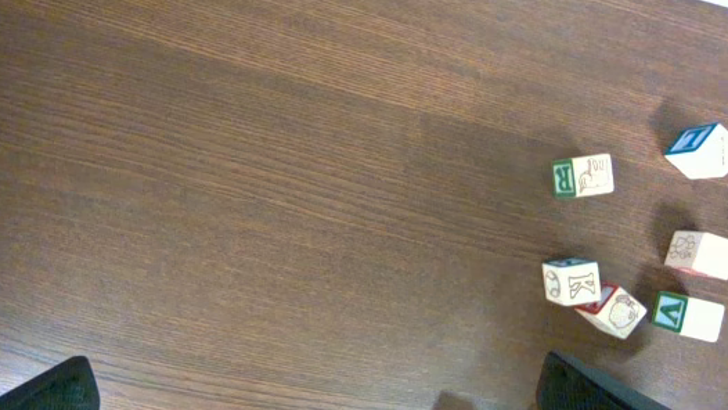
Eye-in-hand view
### Ignoring left-right and up-down, how far ahead of the fingers along the gripper's axis is the top block at 705,151?
26.4 cm

### The top block at 705,151 on the left side of the tool? True or false?
false

